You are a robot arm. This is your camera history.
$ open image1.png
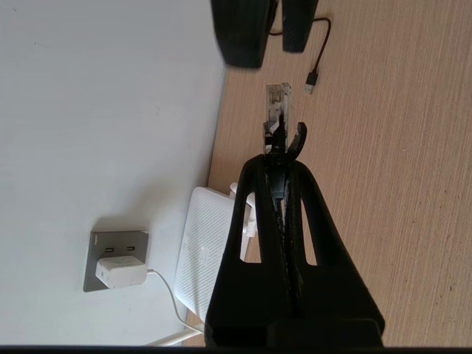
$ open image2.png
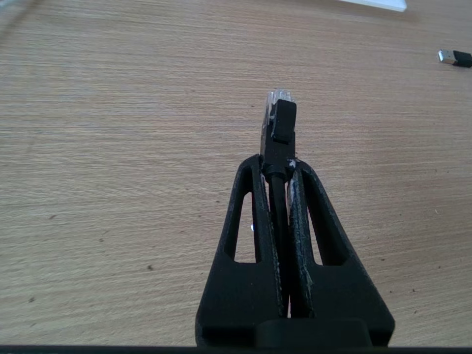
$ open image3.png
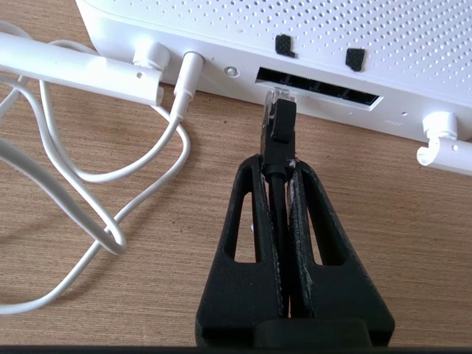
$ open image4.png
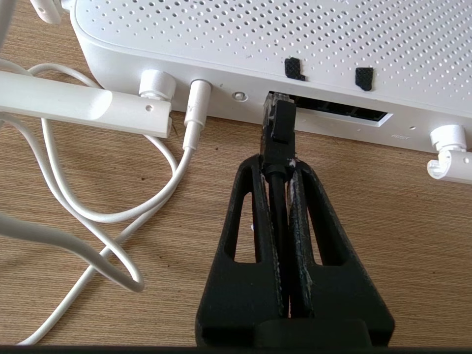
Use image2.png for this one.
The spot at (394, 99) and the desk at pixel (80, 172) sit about 216mm from each other.
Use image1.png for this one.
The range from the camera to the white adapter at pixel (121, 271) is 447mm.
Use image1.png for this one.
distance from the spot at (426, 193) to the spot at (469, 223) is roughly 46mm
